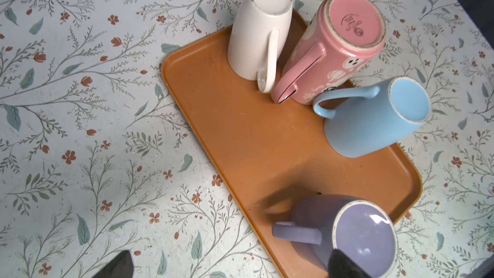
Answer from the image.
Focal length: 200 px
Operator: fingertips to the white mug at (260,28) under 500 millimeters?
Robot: Yep
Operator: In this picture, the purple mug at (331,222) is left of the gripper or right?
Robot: I'd say right.
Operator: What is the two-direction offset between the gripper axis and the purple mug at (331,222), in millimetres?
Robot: Move the gripper 104 millimeters right and 65 millimeters down.
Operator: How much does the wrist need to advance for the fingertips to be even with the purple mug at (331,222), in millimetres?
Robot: That'd be 86 millimeters.
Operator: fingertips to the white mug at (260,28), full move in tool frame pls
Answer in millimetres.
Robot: The hand-frame displacement from the fingertips to the white mug at (260,28) is 41 millimeters right, 99 millimeters up and 218 millimeters forward.
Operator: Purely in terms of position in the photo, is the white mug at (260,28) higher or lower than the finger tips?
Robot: In the photo, the white mug at (260,28) appears higher than the finger tips.
